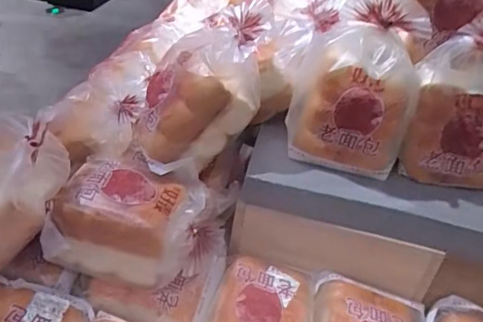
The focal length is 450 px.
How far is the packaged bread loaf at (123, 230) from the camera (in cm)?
64.9
